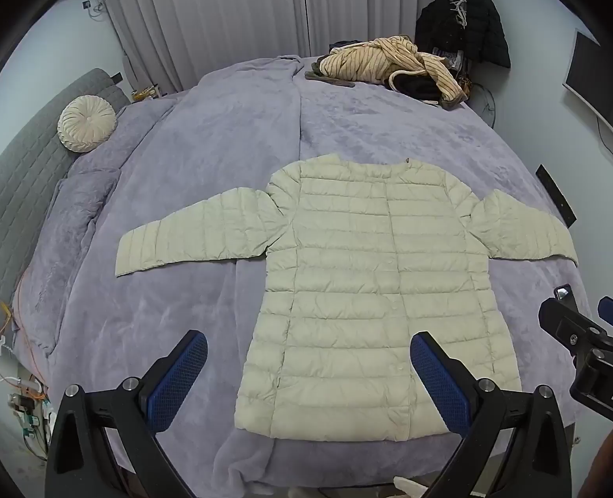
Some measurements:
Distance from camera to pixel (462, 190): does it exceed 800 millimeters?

nope

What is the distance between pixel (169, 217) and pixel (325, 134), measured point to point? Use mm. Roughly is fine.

470

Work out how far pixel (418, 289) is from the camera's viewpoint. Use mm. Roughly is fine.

369

